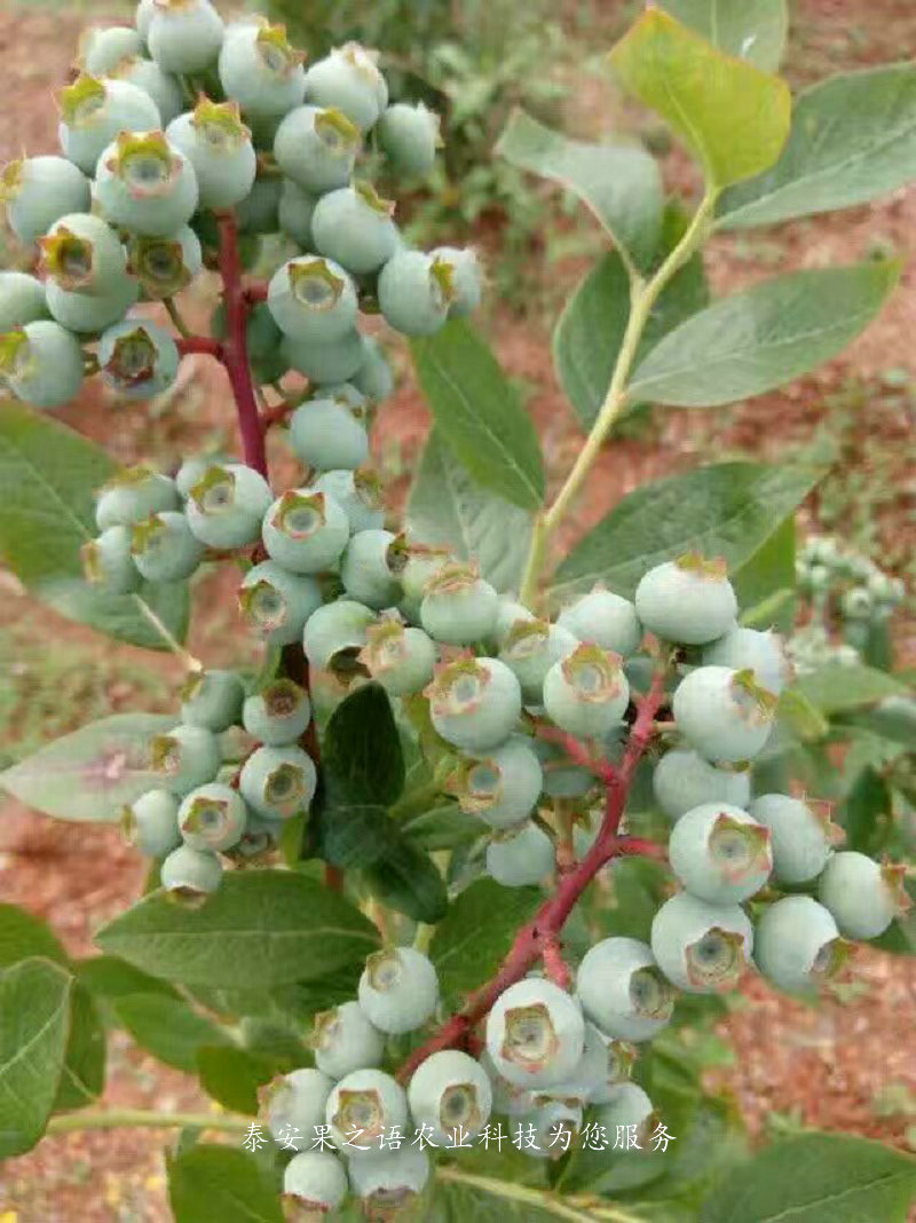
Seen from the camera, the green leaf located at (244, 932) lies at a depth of 29.7 cm.
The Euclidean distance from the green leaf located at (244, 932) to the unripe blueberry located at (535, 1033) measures 7.2 cm.
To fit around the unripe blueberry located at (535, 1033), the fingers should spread 1.2 cm.
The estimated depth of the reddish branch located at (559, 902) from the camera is 24.8 cm.
